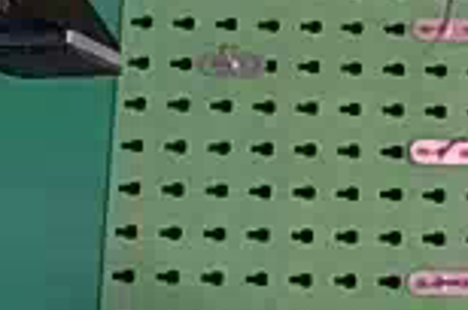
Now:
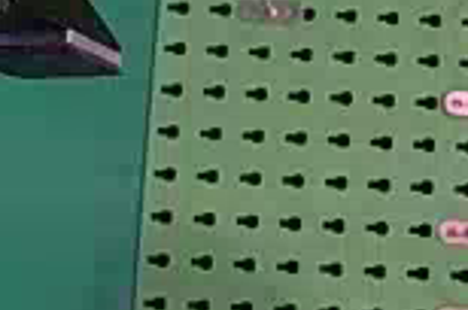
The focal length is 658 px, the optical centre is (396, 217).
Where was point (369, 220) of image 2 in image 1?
[337, 273]
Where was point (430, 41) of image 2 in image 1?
[394, 89]
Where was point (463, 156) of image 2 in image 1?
[431, 205]
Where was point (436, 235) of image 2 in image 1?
[405, 286]
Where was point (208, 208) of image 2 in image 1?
[171, 265]
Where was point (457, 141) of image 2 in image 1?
[424, 190]
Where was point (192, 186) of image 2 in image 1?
[155, 244]
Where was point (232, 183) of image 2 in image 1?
[196, 240]
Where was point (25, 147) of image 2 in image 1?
out of view
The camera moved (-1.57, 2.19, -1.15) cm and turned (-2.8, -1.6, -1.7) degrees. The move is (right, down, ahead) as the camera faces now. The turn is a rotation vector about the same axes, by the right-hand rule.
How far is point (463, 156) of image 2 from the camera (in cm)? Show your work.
In image 1: (431, 205)
Lens distortion: small
Without the rotation = (431, 205) rotated by (2.8, 1.6, 1.7) degrees = (450, 174)
Parallax in y = 174 - 156 = 18 px
Pixels from centre = 174 - 217 = -43 px
Depth = (focal length * move down - pixels from centre * move ahead) / parallax = (658 * 2.19 - (-43) * (-1.15)) / 18 = (1441.02 - 49.45) / 18 = 1391.57 / 18 = 77.3 cm
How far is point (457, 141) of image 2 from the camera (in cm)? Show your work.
In image 1: (424, 190)
Lens distortion: small
Without the rotation = (424, 190) rotated by (2.8, 1.6, 1.7) degrees = (444, 159)
Parallax in y = 159 - 141 = 18 px
Pixels from centre = 159 - 217 = -58 px
Depth = (focal length * move down - pixels from centre * move ahead) / parallax = (658 * 2.19 - (-58) * (-1.15)) / 18 = (1441.02 - 66.7) / 18 = 1374.32 / 18 = 76.4 cm
